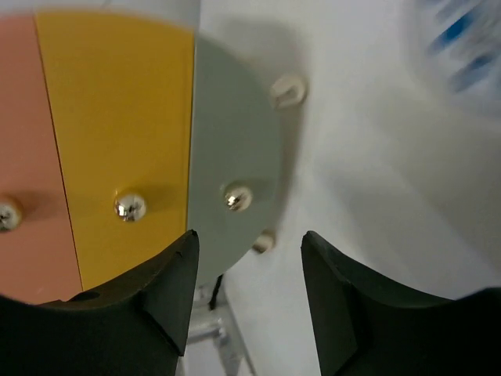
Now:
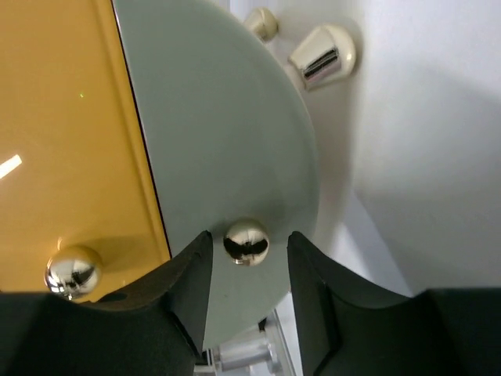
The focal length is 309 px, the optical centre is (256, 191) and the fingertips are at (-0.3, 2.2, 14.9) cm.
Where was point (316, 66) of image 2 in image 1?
[283, 96]
